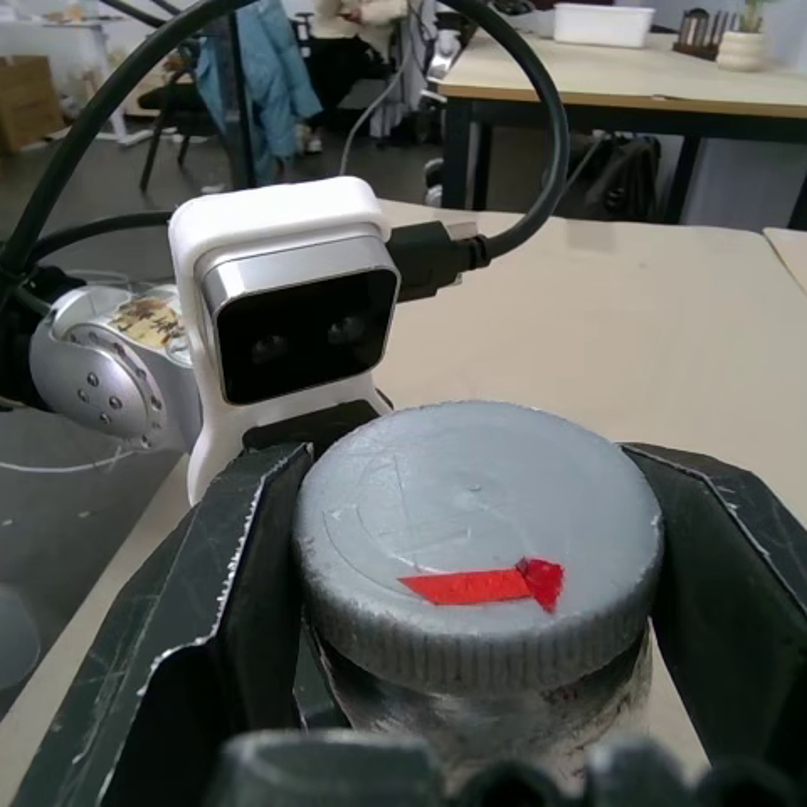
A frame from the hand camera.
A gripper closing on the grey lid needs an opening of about 4.3 centimeters.
